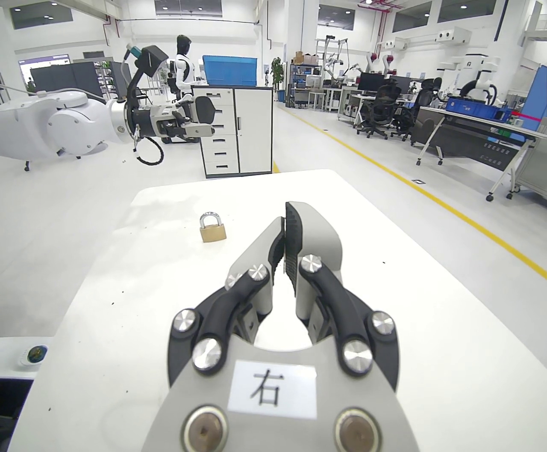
1. Depth comparison between the surface at column 496, row 152 and the surface at column 382, row 37: which is farther? Use a full sentence.
Measured from the camera, the farther of the surface at column 496, row 152 and the surface at column 382, row 37 is the surface at column 382, row 37.
2. When you look at this photo, can you tell me which of the two, the surface at column 260, row 99 or the surface at column 178, row 167, is positioned farther away from the camera that took it? Use a full sentence.
Of the two, the surface at column 260, row 99 and the surface at column 178, row 167, the farther is the surface at column 178, row 167.
3. What is the depth value of the surface at column 237, row 155? Use a full sentence.
Measured from the camera, the surface at column 237, row 155 is 2.10 m away.
4. Can you tell how far the surface at column 323, row 199 is from the camera? Use a full sentence.
The surface at column 323, row 199 lies at roughly 0.53 m from the camera.
5. depth of the surface at column 371, row 183
Use a full sentence.
As far as I can tell, the surface at column 371, row 183 is 2.26 m from the camera.
6. How far is it from the surface at column 382, row 37 over to the surface at column 323, row 199? Use a full sentence.
Going straight from the surface at column 382, row 37 to the surface at column 323, row 199 covers 7.75 m.
